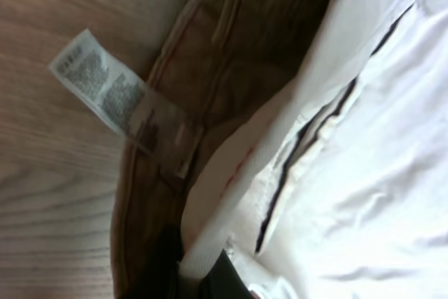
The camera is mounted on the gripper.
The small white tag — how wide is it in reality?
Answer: roughly 3.4 cm
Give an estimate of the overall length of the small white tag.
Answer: roughly 9.8 cm
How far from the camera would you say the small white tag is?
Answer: roughly 18.2 cm
